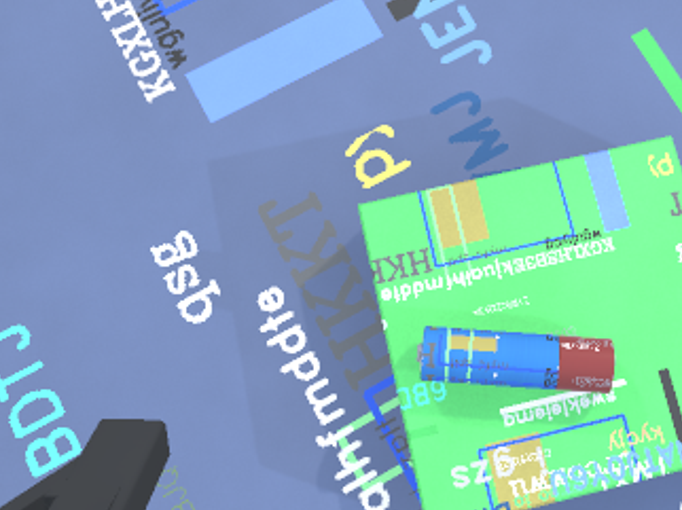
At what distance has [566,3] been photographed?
0.295 meters

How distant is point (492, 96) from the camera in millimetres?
291

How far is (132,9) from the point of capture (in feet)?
1.022

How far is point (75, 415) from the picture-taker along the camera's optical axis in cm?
28.5

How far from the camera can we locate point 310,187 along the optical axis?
292mm

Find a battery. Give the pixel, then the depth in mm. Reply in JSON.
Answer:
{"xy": [517, 360], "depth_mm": 233}

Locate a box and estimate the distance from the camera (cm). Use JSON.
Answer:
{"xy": [560, 280], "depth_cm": 25.1}

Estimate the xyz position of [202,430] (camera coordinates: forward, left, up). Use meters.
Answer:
(0.280, 0.039, -0.051)

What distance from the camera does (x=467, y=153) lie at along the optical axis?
0.288 metres

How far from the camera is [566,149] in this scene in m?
0.285

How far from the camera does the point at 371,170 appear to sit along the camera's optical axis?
291 millimetres
